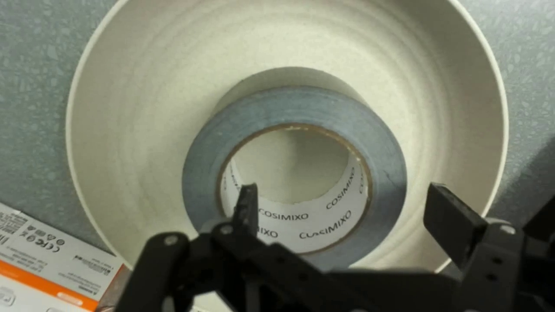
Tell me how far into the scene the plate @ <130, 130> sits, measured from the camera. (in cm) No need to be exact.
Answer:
20 centimeters.
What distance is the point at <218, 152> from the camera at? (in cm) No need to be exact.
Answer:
15 centimeters.
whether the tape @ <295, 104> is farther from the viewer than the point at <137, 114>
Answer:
Nope.
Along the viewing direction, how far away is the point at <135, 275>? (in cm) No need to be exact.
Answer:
9 centimeters.
